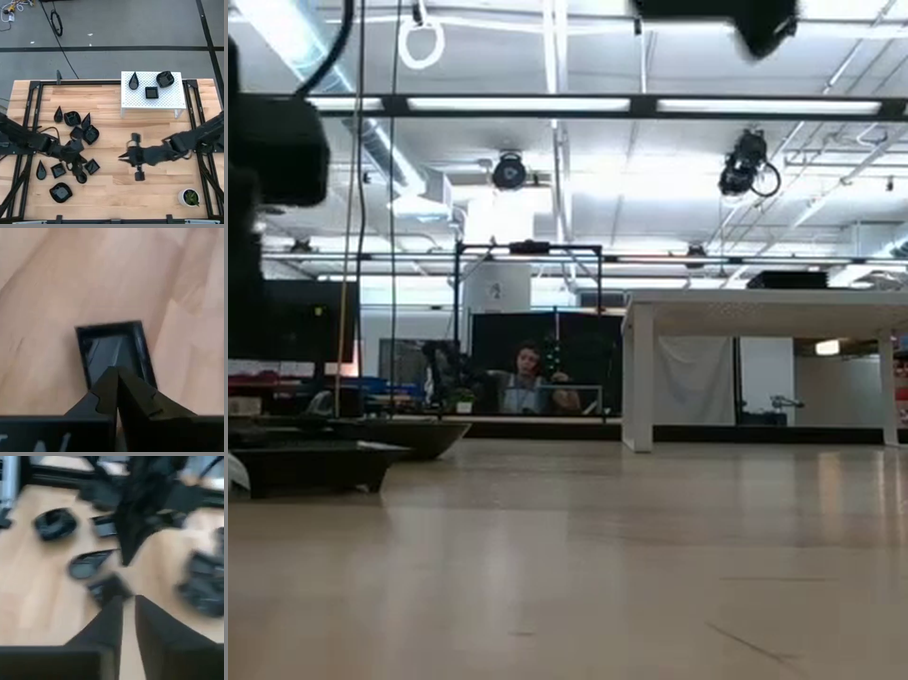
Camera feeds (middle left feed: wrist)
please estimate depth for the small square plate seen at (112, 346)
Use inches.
About 6.8 in from the camera.
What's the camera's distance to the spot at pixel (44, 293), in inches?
Its depth is about 6.2 in.
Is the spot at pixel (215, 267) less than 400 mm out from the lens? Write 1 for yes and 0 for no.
1
